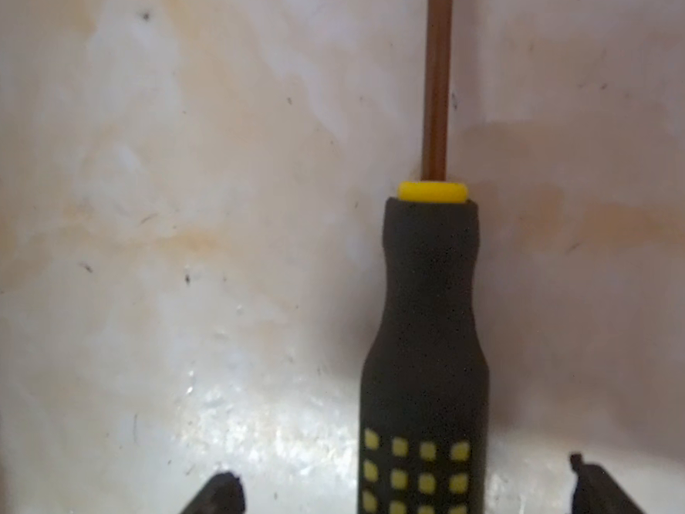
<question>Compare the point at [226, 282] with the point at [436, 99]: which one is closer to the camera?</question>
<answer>the point at [436, 99]</answer>
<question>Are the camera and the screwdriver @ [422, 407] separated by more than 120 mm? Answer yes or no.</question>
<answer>no</answer>
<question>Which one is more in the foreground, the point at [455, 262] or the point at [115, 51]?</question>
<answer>the point at [455, 262]</answer>
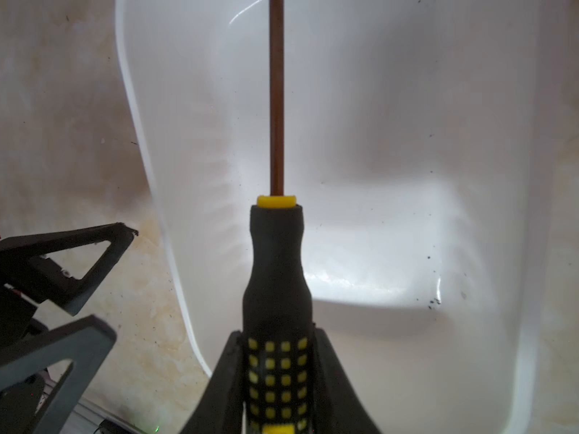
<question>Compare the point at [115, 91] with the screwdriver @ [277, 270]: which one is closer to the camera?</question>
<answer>the screwdriver @ [277, 270]</answer>
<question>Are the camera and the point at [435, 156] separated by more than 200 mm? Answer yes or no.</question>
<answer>no</answer>
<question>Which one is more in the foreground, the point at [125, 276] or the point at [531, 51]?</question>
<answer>the point at [531, 51]</answer>
